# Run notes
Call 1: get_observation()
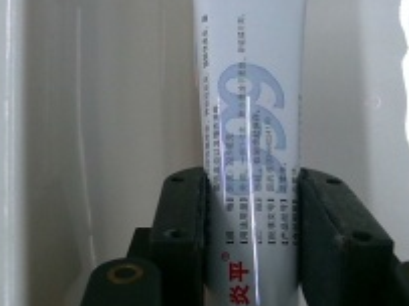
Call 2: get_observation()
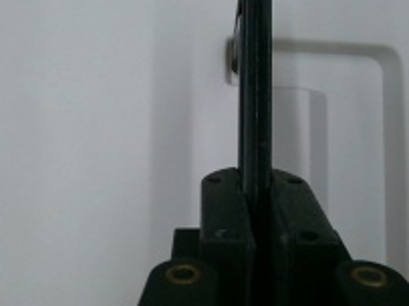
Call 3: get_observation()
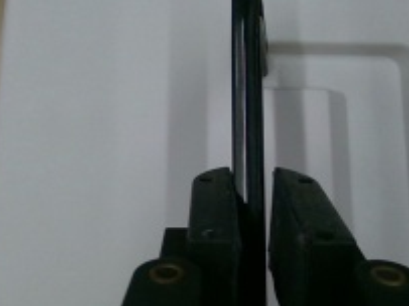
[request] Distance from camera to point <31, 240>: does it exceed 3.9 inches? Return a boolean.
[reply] true
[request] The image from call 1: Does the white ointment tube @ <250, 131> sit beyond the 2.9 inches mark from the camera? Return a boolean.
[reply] true
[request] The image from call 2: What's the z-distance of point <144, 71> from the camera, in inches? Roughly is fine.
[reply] I'd say 7 inches.
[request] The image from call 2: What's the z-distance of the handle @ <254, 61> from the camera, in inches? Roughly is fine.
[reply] It's 4 inches away.
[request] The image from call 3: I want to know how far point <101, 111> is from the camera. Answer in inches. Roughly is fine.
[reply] Looks like 6 inches.
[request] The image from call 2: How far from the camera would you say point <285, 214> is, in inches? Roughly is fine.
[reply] I'd estimate 3 inches.
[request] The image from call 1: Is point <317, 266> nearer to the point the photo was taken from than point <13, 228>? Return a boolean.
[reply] true
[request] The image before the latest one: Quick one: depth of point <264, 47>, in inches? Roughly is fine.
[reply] That's 4 inches.
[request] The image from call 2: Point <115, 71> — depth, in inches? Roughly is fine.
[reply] About 7 inches.
